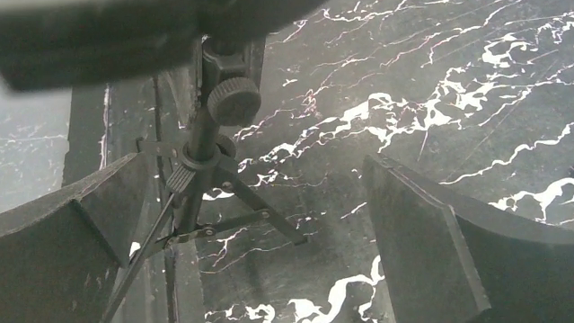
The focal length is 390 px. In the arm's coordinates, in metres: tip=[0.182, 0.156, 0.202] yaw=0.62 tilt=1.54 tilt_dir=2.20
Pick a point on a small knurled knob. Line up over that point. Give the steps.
Small knurled knob: pixel (234, 104)
Where the gripper would land: (326, 284)
Offset right in the image ≈ -0.007 m
Offset up in the image ≈ 0.025 m
Image right, in the arm's axes = (cos(yaw), sin(yaw)) = (cos(0.62), sin(0.62)) = (0.814, 0.581)
Image up, in the arm's axes = (-sin(yaw), cos(yaw)) = (-0.581, 0.814)
Move = offset right × image right + offset up × image up = -0.007 × (0.814, 0.581) + 0.025 × (-0.581, 0.814) = (-0.020, 0.016) m
Target = tip + move = (0.182, 0.156) + (-0.020, 0.016) = (0.162, 0.172) m
Distance to move = √((-0.020)² + 0.016²) = 0.026 m
Lined up before moving (within 0.02 m)? 0.026 ≥ 0.02, so no
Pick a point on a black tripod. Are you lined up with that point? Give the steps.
Black tripod: pixel (204, 157)
Where the gripper would land: (326, 284)
Offset right in the image ≈ -0.040 m
Offset up in the image ≈ 0.033 m
Image right, in the arm's axes = (cos(yaw), sin(yaw)) = (cos(0.62), sin(0.62)) = (0.814, 0.581)
Image up, in the arm's axes = (-sin(yaw), cos(yaw)) = (-0.581, 0.814)
Move = offset right × image right + offset up × image up = -0.040 × (0.814, 0.581) + 0.033 × (-0.581, 0.814) = (-0.052, 0.004) m
Target = tip + move = (0.182, 0.156) + (-0.052, 0.004) = (0.130, 0.160) m
Distance to move = √((-0.052)² + 0.004²) = 0.052 m
Lined up (within 0.02 m)? 0.052 ≥ 0.02, so no
